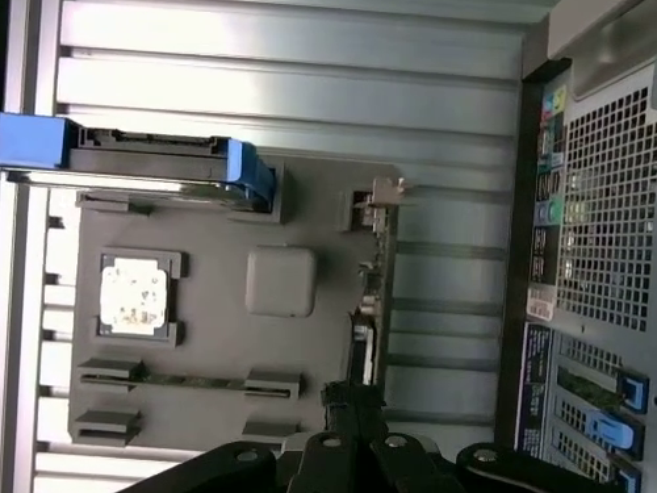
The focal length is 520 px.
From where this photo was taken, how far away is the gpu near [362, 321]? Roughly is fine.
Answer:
11 inches
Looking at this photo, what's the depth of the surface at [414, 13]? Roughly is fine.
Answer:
14 inches
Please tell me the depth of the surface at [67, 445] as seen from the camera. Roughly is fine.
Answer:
14 inches
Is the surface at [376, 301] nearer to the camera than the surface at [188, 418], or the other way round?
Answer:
the surface at [376, 301]
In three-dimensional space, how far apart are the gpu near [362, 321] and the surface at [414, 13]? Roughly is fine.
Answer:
9 inches
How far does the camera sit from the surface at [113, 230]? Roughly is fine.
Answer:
14 inches
